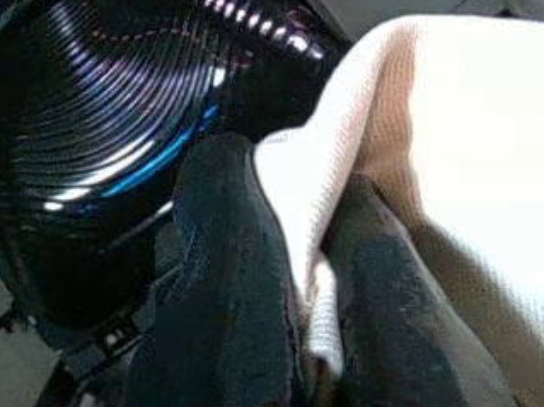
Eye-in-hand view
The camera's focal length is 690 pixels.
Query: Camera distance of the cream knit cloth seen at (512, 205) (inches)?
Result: ~3.3 inches
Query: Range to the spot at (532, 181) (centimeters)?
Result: ~8.3 centimeters
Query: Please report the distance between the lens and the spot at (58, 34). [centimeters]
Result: ~82.3 centimeters
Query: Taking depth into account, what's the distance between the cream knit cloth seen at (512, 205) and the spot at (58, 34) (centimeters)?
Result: ~82.0 centimeters
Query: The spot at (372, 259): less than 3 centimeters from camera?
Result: no
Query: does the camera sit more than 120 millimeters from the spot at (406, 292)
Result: no
